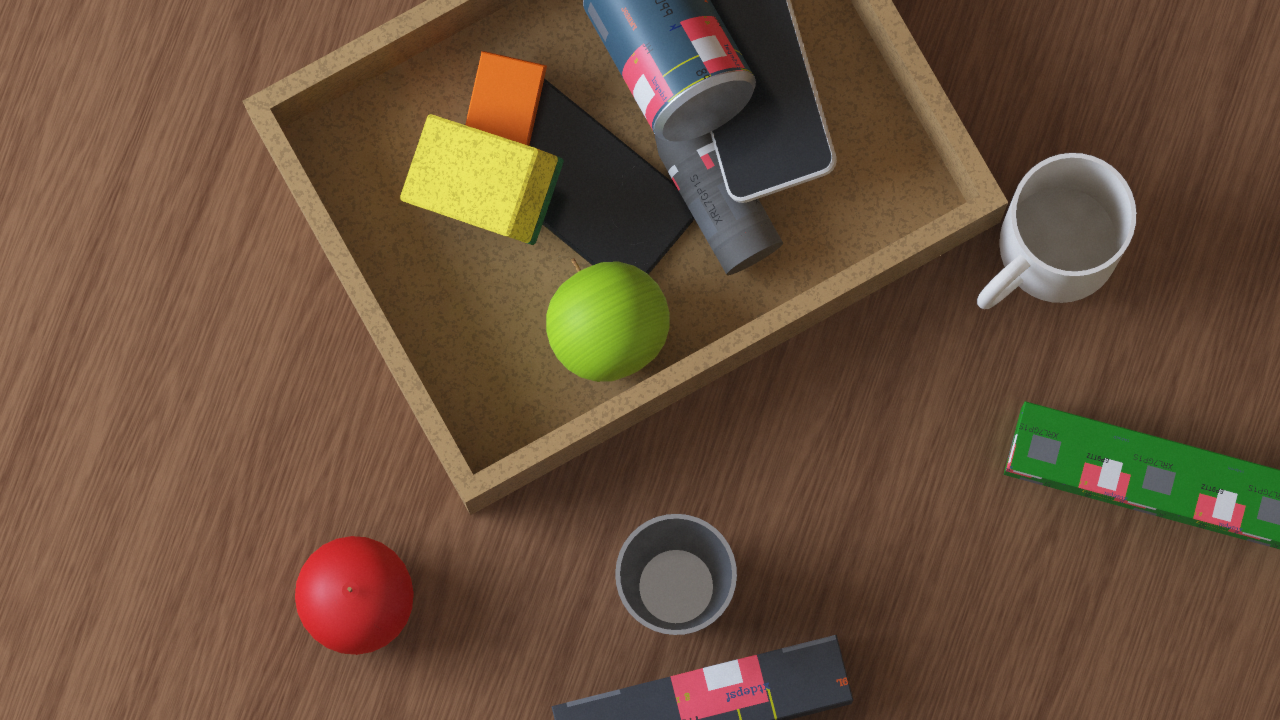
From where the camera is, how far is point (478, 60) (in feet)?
10.120

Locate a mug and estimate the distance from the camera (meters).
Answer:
(1063,230), 3.064 meters

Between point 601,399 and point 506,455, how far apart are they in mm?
72

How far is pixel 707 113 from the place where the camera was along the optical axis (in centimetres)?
299.7

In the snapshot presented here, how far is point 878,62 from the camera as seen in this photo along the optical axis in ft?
10.111

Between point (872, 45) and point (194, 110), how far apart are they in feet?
1.485

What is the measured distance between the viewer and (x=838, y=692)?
9.799ft

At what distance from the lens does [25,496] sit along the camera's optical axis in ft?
10.002

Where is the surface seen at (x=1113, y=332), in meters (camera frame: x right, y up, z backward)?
(0.312, 0.018, -3.058)

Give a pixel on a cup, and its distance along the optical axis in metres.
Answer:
(676, 574), 3.034 metres

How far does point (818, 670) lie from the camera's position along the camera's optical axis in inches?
117.67

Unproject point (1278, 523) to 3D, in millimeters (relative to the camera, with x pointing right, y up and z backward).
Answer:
(413, -106, -3002)

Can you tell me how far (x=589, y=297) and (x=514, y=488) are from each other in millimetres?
143

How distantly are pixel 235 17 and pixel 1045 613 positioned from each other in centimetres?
66.7

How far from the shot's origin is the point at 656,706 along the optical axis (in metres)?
2.986

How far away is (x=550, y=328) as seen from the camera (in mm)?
3003
